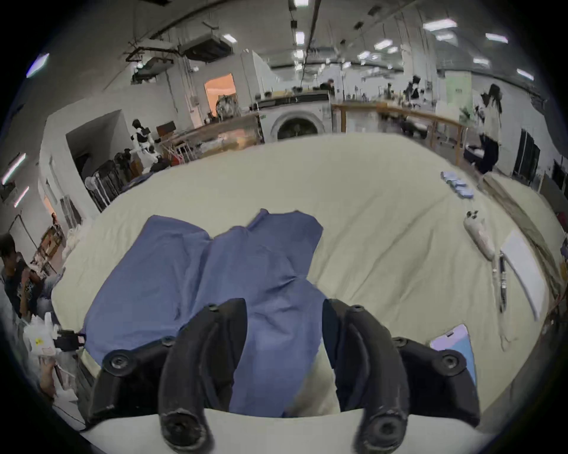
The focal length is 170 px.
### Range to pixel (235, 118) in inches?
51.2

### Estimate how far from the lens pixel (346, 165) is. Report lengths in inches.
19.7

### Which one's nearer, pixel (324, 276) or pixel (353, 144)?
pixel (324, 276)

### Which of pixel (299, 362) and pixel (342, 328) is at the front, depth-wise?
pixel (342, 328)

